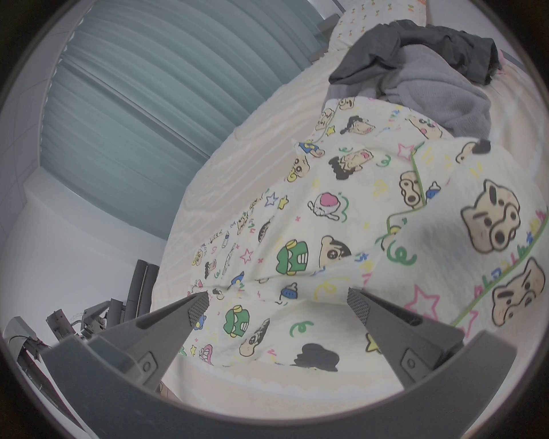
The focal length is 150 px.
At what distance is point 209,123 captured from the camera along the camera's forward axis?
1137mm

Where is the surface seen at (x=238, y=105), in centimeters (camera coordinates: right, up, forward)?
(-31.0, 100.5, 108.3)

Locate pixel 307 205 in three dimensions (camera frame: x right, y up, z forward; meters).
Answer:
(0.047, 0.020, 0.201)

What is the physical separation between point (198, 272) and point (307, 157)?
1.220ft

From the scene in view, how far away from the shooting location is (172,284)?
47.6 cm

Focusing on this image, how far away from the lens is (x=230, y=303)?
0.673ft

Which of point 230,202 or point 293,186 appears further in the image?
point 230,202

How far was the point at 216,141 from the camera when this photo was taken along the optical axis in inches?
50.17

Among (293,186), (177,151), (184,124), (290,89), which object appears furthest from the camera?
(177,151)

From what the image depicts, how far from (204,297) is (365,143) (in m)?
0.247

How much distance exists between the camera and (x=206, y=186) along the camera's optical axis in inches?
27.68

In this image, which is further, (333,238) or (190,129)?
(190,129)

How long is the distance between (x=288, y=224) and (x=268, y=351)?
0.157 m

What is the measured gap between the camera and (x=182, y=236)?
62.0 cm

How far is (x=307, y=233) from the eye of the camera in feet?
0.606

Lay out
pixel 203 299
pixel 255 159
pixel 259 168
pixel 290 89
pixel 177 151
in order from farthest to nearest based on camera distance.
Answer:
pixel 177 151 > pixel 290 89 > pixel 255 159 > pixel 259 168 > pixel 203 299

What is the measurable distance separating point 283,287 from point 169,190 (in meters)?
1.913

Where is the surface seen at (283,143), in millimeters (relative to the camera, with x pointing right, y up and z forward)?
(24, 191, 346)

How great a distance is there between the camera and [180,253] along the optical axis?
538 mm

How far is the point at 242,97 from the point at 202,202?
1076mm

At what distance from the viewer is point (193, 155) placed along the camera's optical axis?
1307 millimetres

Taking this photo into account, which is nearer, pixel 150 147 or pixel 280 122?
pixel 280 122

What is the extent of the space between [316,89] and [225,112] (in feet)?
3.457
